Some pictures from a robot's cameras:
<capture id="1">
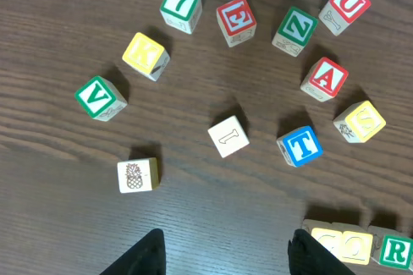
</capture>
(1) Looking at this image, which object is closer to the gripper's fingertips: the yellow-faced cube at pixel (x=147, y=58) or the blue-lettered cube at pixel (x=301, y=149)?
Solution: blue-lettered cube
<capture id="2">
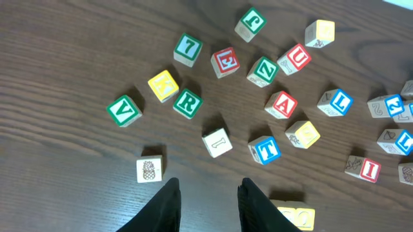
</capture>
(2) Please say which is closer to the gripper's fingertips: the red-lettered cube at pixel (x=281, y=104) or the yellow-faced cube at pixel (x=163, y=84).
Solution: yellow-faced cube
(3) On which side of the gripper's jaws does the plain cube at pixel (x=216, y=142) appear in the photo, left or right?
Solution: right
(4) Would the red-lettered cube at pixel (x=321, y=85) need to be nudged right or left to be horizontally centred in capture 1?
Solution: left
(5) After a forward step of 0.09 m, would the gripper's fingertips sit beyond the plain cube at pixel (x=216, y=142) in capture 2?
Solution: no
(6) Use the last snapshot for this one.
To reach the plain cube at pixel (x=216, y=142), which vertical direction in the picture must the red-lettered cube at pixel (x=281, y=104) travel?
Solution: down
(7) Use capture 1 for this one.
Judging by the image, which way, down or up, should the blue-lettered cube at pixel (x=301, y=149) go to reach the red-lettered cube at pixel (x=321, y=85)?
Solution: up
